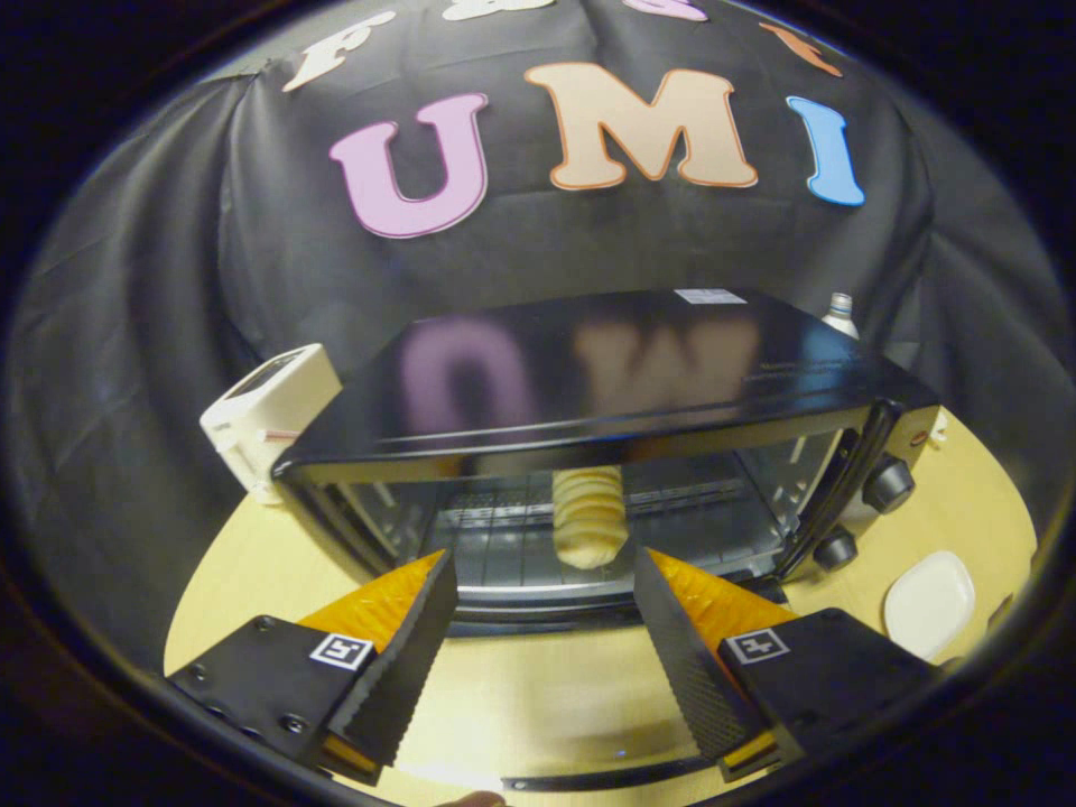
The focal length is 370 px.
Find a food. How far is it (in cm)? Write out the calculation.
Location: (591, 513)
Edges: (554, 521), (626, 515)
Apparent size = √((626 - 554)² + (521 - 515)²) = 72 px
Actual size ≈ 4.1 cm
Depth = focal length · actual size / apparent size = 370 · 4.1 / 72 = 21.1 cm
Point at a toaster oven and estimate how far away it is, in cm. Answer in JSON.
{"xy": [690, 385], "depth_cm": 13.7}
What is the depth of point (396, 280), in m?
0.55
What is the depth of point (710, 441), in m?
0.12
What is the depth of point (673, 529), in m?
0.27
